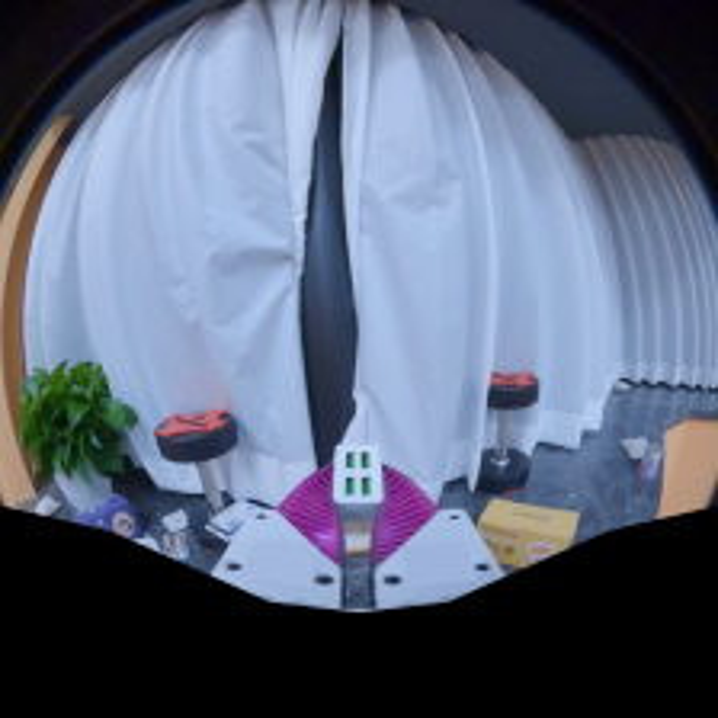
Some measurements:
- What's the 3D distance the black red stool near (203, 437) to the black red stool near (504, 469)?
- 64.2 cm
